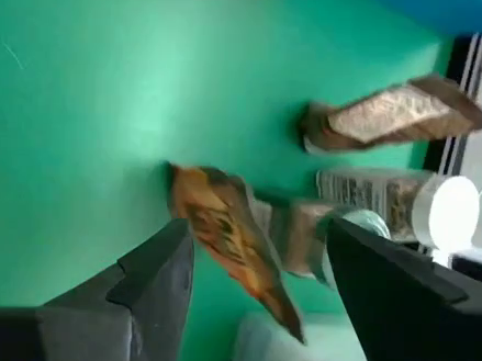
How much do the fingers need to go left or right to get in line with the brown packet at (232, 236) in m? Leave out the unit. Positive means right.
-0.012
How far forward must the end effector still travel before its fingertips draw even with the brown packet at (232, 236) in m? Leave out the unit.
0.051
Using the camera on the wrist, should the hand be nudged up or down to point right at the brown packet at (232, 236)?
down
